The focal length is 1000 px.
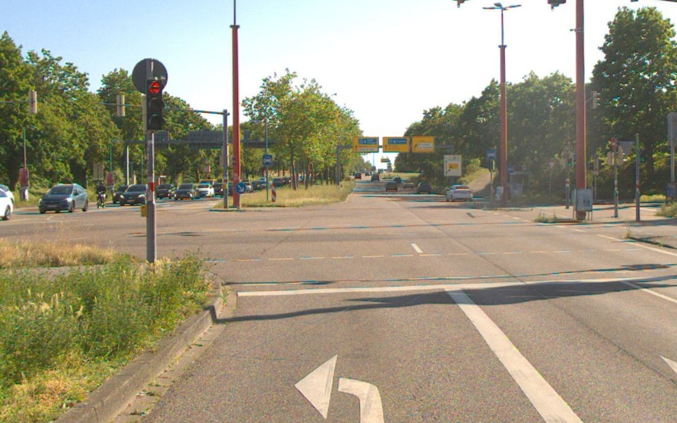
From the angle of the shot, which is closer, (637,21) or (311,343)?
(311,343)

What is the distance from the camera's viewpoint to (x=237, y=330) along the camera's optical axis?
10466 millimetres

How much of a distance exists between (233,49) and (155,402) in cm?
5239

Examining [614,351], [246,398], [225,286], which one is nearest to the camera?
[246,398]

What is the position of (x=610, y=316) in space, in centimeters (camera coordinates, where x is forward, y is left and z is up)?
(1146, -317, -117)

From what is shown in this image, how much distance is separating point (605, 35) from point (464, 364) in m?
71.6

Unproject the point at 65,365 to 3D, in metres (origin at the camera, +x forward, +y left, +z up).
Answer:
(7.37, 1.98, -1.06)

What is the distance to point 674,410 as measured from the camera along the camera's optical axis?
269 inches

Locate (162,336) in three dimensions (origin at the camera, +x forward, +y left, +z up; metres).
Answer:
(8.89, 1.55, -1.05)

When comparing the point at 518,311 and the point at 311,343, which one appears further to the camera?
the point at 518,311

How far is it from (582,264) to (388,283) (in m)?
5.51

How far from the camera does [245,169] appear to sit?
53898 mm

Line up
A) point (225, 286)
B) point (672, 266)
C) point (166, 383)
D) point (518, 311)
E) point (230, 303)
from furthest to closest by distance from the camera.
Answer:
point (672, 266) → point (225, 286) → point (230, 303) → point (518, 311) → point (166, 383)

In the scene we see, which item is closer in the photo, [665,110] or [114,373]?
[114,373]

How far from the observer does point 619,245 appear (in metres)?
24.8

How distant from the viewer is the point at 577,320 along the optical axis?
11.1 meters

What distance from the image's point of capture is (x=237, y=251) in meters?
23.0

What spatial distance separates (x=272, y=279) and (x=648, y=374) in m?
8.95

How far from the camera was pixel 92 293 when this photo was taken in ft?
31.2

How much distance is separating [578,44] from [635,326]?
109ft

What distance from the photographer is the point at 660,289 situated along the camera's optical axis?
14.5 metres

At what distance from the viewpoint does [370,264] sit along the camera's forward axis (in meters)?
19.6

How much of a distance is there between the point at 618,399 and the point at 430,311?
4.96 meters
